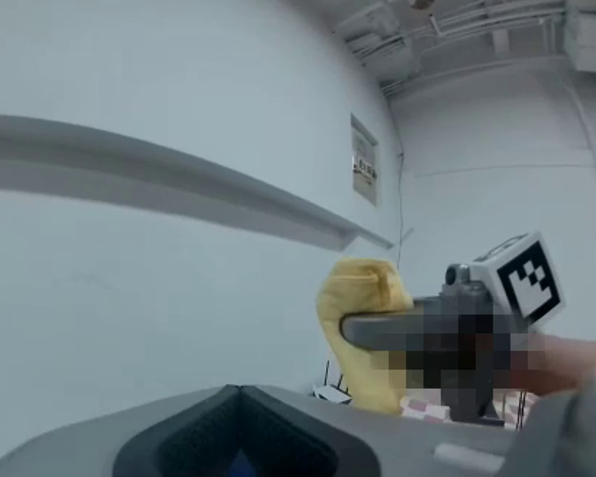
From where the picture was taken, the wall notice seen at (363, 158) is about 152.1 cm away.
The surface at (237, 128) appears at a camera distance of 69.7 cm.
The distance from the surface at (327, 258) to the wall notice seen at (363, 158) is 73.9 cm.
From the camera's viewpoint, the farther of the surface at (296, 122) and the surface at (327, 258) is the surface at (327, 258).
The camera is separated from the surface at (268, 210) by 98.5 cm.
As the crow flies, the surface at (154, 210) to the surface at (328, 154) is 85.1 cm.
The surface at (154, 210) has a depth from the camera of 60.0 cm.
